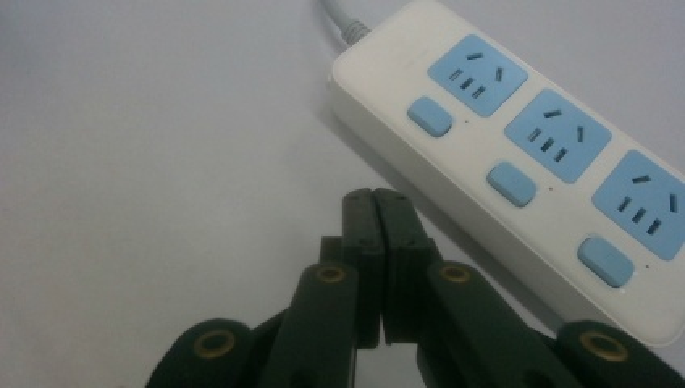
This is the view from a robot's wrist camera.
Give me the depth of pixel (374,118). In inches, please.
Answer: 5.9 in
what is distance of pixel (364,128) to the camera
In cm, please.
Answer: 16.2 cm
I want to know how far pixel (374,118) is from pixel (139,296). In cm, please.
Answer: 12.5 cm
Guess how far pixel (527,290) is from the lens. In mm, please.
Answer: 151 mm
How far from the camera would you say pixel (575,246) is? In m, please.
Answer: 0.128 m
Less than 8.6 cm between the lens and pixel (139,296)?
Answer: no
